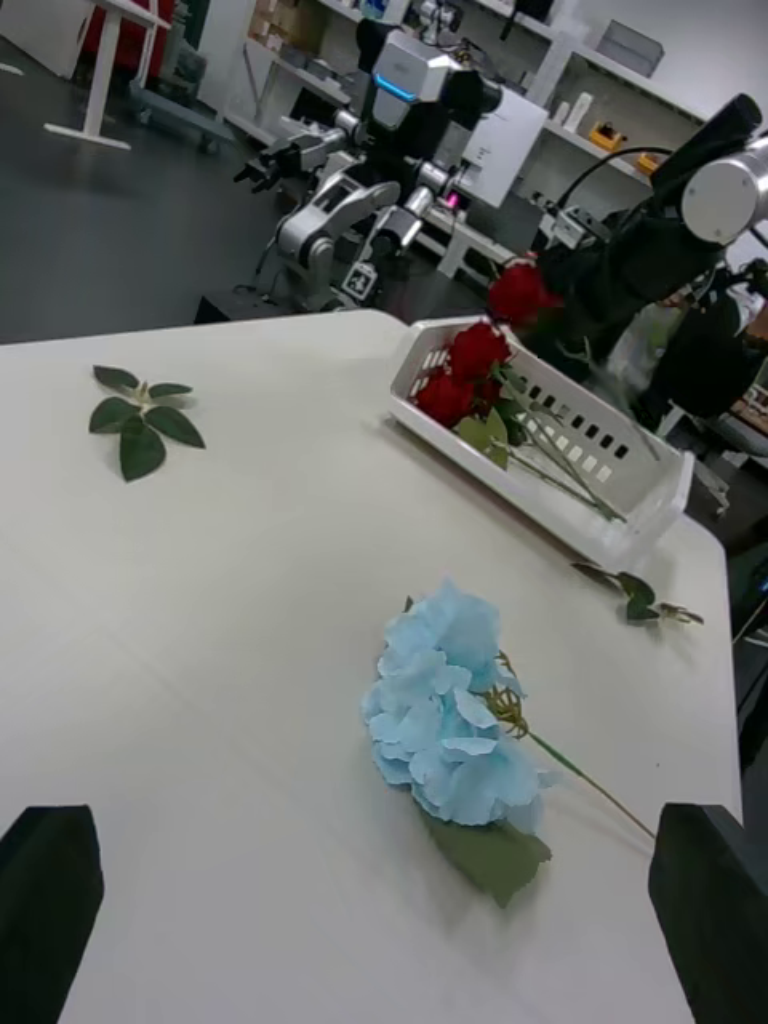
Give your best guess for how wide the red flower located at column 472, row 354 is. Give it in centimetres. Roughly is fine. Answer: 7
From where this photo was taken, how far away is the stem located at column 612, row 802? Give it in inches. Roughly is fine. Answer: 18
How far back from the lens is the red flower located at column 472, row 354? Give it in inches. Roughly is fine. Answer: 31
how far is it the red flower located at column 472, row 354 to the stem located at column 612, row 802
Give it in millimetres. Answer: 531
